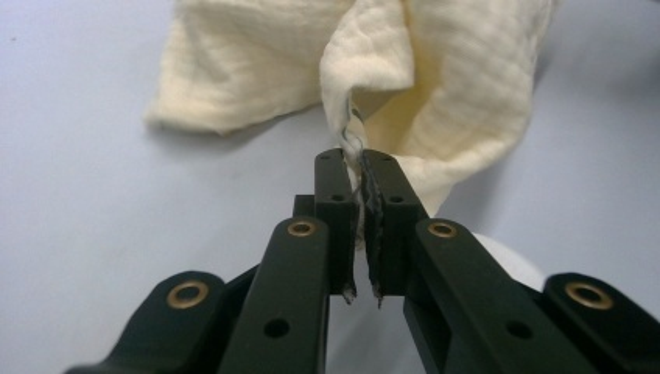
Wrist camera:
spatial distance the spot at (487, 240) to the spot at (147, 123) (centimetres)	16.7
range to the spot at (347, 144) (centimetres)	11.3
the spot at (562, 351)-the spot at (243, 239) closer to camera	spot at (562, 351)
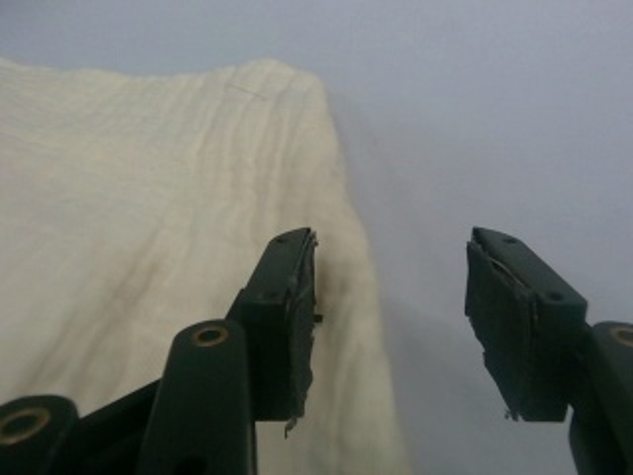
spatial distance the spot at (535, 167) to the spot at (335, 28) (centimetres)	12.1
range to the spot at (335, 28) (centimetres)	21.3
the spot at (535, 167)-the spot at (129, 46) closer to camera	spot at (535, 167)
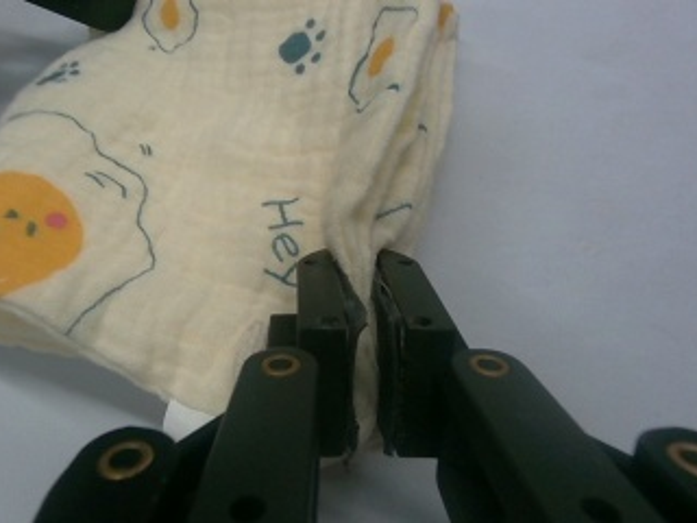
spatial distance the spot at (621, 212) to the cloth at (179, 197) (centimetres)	12.0
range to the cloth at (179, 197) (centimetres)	13.1
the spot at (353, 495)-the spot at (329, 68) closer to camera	spot at (353, 495)
